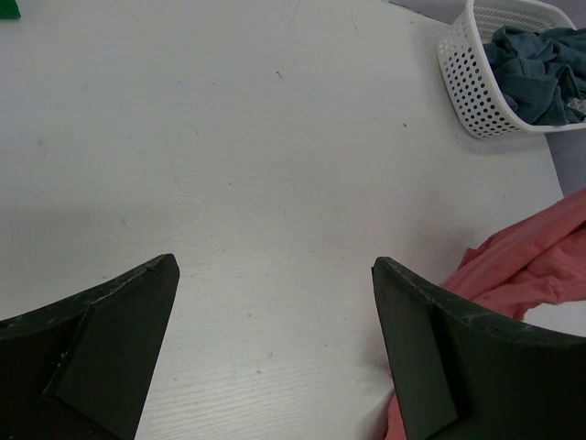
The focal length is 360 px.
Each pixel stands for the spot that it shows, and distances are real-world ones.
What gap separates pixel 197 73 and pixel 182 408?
13.40 inches

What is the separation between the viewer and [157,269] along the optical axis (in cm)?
13.0

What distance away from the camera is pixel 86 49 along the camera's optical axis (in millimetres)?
351

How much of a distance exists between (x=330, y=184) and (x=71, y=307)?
378 millimetres

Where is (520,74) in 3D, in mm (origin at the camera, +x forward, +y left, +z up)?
(518, -342, 217)

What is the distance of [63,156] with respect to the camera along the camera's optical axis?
32.0cm

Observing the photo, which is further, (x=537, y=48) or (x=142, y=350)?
(x=537, y=48)

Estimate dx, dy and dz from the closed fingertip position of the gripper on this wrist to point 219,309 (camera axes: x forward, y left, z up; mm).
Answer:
(201, 60, -67)

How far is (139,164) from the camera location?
348 mm

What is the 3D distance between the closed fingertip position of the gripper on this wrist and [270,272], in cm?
23.6

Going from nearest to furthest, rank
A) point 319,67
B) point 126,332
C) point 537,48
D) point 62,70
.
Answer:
point 126,332 < point 62,70 < point 319,67 < point 537,48

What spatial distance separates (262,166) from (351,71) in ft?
0.710

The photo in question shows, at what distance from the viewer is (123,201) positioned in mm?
334

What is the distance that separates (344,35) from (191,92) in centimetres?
26.2

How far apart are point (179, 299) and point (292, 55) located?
33.5 cm

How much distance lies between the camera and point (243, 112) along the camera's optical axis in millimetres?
413

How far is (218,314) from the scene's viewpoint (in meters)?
0.349

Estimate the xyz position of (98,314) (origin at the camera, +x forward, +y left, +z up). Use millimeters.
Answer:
(90, 48, -23)

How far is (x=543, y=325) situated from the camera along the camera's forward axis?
1.867 ft

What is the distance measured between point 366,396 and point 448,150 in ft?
1.261

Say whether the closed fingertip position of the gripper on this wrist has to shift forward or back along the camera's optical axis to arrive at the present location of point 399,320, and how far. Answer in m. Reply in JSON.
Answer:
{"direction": "back", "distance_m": 0.036}

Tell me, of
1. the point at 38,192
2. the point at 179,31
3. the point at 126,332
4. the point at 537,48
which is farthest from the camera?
the point at 537,48

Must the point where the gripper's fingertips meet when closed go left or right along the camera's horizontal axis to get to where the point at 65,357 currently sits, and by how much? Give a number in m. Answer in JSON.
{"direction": "left", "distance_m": 0.043}

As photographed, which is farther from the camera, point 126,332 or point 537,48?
point 537,48

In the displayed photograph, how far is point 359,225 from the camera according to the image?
450 millimetres

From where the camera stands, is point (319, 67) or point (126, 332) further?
point (319, 67)

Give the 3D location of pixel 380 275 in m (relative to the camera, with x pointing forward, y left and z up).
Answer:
(0.137, -0.036, -0.020)
